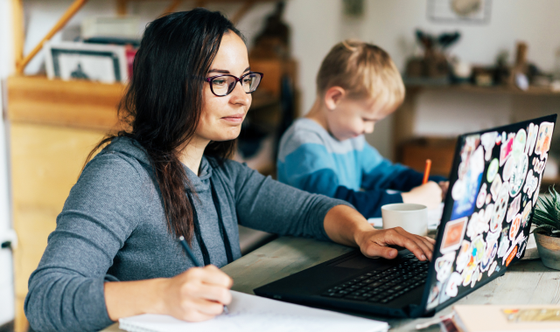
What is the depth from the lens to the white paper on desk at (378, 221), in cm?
119.6
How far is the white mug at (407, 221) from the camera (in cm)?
100.0
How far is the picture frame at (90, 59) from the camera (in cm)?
204.3
